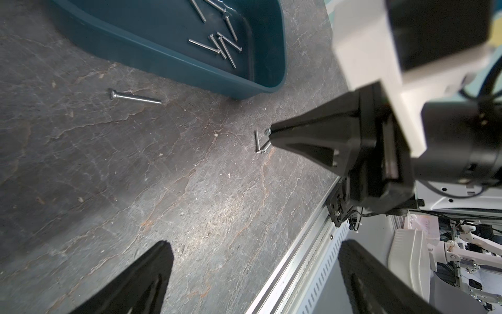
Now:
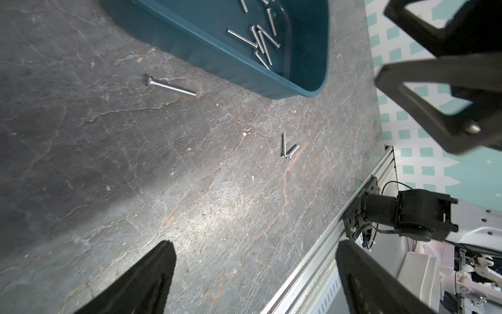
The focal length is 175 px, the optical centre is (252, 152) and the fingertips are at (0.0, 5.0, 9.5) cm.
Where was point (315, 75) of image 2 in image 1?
[277, 72]
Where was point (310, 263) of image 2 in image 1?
[298, 250]
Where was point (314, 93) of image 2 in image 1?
[274, 89]
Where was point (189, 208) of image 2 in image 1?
[167, 211]
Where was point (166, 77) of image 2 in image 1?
[130, 90]
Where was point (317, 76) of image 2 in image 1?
[278, 73]
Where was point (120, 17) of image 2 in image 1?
[77, 39]
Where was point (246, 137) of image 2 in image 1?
[218, 137]
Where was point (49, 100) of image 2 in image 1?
[12, 122]
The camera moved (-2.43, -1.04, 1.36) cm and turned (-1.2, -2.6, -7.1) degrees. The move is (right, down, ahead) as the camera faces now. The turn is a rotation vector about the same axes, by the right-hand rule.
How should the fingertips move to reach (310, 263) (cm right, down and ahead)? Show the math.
Same point in image 1: (298, 250)
Lens distortion: small
Without the rotation = (298, 250) rotated by (1.2, 2.6, 7.1) degrees = (294, 252)
Parallax in x = 294 − 310 = -16 px
Pixels from centre = 294 − 252 = 42 px
Depth = (focal length × move right − pixels from centre × move ahead) ÷ parallax = (175 × (-2.43) − 42 × 1.36) ÷ (-16) = (-425.25 − 57.12) ÷ (-16) = -482.37 ÷ (-16) = 30.1 cm
Right of the camera ≈ 10.0 cm
Down from the camera ≈ 17.8 cm
From the fingertips = (right, down, depth) − fingertips = (10.0, 17.8, 30.1) − (0.0, 5.0, 9.5) = (10.0, 12.8, 20.6) cm
Between the fingers? no
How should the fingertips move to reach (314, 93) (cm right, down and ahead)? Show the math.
Same point in image 1: (274, 89)
Lens distortion: small
Without the rotation = (274, 89) rotated by (1.2, 2.6, 7.1) degrees = (290, 88)
Parallax in x = 290 − 314 = -24 px
Pixels from centre = 290 − 252 = 38 px
Depth = (focal length × move right − pixels from centre × move ahead) ÷ parallax = (175 × (-2.43) − 38 × 1.36) ÷ (-24) = (-425.25 − 51.68) ÷ (-24) = -476.93 ÷ (-24) = 19.9 cm
Right of the camera ≈ 7.0 cm
Down from the camera ≈ -6.3 cm
From the fingertips = (right, down, depth) − fingertips = (7.0, -6.3, 19.9) − (0.0, 5.0, 9.5) = (7.0, -11.3, 10.4) cm
Between the fingers? no
